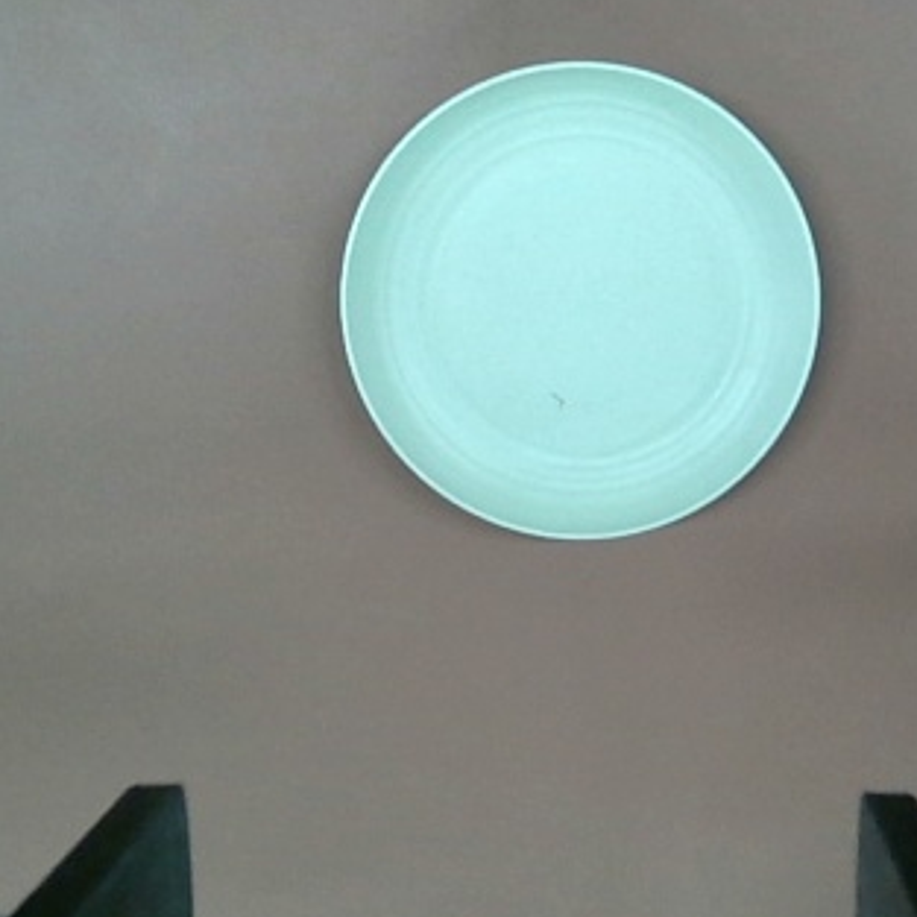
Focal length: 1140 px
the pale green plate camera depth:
552 millimeters
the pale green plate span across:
226 millimeters
